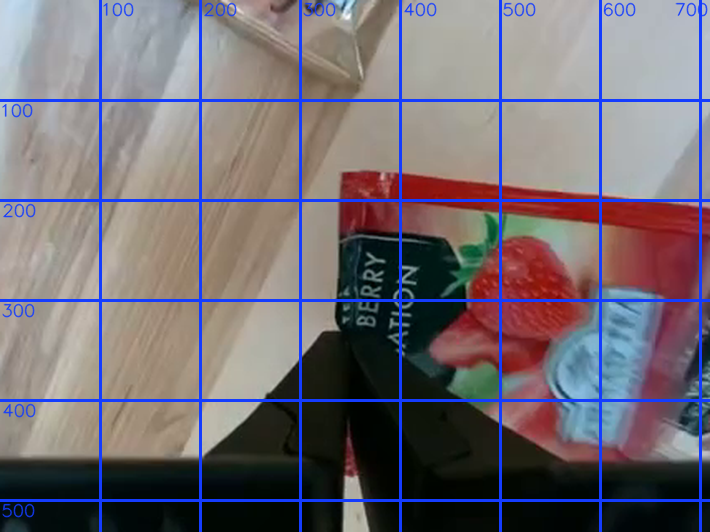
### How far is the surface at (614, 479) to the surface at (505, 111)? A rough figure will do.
122 millimeters

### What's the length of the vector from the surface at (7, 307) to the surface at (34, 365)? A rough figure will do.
18 millimeters

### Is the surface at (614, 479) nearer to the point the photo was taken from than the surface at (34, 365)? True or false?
true

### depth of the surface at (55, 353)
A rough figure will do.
144 millimeters

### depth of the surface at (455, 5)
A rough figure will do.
134 millimeters

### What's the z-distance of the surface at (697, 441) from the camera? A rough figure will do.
171 millimeters

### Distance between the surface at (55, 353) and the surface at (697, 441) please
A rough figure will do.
190 millimeters

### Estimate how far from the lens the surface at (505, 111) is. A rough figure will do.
144 millimeters

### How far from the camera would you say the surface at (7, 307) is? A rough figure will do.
138 millimeters

